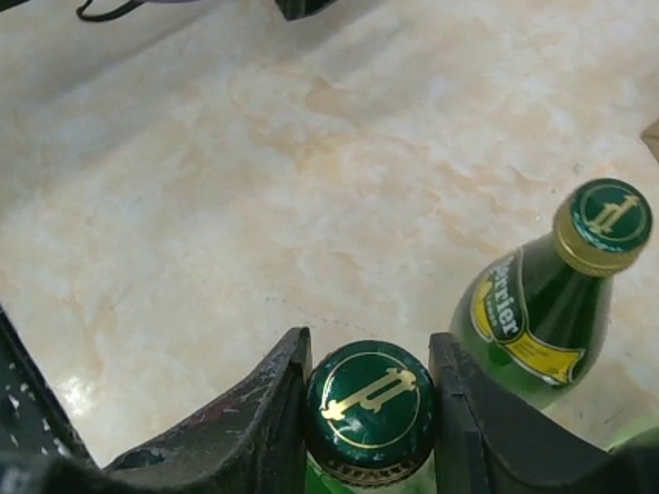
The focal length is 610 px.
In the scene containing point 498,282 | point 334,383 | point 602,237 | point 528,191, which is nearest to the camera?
point 334,383

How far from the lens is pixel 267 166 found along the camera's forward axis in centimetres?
40.3

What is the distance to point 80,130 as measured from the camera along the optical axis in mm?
426

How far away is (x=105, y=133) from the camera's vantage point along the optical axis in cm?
42.4

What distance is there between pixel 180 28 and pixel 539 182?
0.28 meters

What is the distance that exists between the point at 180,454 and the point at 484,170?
1.137 ft

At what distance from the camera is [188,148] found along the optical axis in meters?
0.41

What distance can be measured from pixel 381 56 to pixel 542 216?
164mm

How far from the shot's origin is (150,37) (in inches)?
17.91

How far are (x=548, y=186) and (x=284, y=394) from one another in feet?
1.03

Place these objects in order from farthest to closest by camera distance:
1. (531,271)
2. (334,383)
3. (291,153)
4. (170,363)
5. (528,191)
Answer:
(291,153)
(528,191)
(170,363)
(531,271)
(334,383)

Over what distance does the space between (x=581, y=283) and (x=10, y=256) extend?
343mm

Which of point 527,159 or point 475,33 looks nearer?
point 527,159

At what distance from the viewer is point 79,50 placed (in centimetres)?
45.5

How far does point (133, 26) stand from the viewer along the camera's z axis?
46.1cm

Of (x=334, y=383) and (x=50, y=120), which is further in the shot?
(x=50, y=120)

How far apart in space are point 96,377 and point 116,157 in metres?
0.15

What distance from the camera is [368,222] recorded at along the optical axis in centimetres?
38.1

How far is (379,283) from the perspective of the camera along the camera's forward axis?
1.191 feet

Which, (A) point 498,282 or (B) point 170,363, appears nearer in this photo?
(A) point 498,282

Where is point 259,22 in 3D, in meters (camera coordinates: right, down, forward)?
(-0.050, -0.165, 0.455)

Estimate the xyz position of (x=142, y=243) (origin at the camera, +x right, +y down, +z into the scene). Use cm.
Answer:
(-11.5, -0.2, 38.8)

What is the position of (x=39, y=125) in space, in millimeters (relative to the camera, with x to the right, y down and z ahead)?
(-195, -82, 431)
